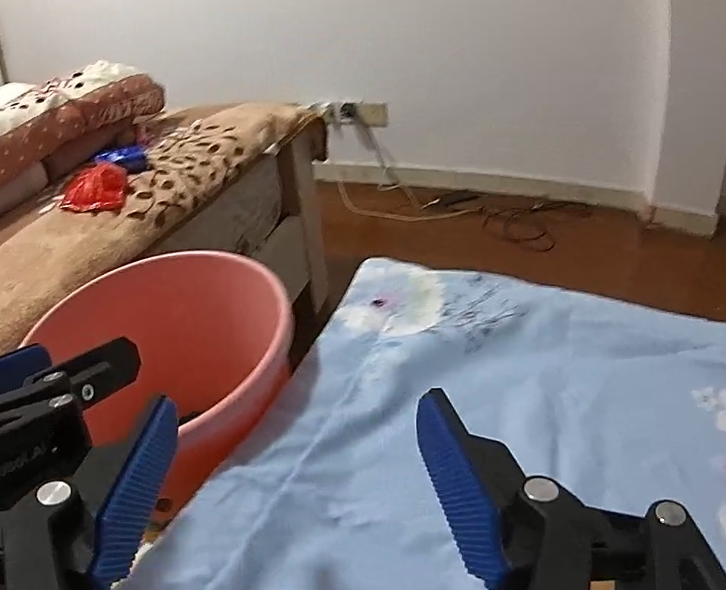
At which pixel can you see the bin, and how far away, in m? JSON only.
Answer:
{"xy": [182, 336], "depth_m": 0.414}

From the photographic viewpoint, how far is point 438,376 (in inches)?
12.20

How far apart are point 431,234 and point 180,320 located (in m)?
1.133

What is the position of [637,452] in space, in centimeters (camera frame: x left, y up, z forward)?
(-17.3, -9.7, 24.4)

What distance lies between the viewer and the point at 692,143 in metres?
1.211

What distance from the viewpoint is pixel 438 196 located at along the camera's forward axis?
1.644 meters

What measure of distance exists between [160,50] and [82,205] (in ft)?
5.093

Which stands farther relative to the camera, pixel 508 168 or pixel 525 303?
pixel 508 168

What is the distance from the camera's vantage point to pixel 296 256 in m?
0.998

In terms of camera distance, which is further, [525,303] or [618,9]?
[618,9]

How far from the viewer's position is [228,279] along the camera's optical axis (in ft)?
1.242

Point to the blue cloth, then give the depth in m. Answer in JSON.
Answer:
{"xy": [533, 413], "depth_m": 0.279}

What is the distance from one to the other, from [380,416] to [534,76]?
1.475 meters

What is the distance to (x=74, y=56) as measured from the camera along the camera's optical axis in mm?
1778

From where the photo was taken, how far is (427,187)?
1.710m

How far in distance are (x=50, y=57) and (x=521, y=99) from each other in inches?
88.08

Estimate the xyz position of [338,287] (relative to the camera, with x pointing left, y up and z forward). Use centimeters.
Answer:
(6.6, 1.9, 126.3)

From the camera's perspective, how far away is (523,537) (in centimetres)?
7.4

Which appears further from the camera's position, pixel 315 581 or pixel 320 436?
pixel 320 436
